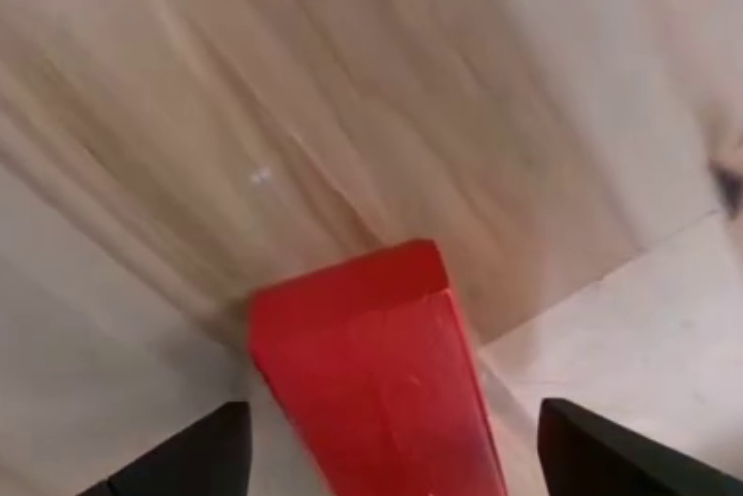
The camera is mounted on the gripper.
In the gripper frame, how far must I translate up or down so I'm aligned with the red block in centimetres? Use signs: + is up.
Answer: +1.1
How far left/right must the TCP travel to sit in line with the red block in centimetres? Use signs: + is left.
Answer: +0.5
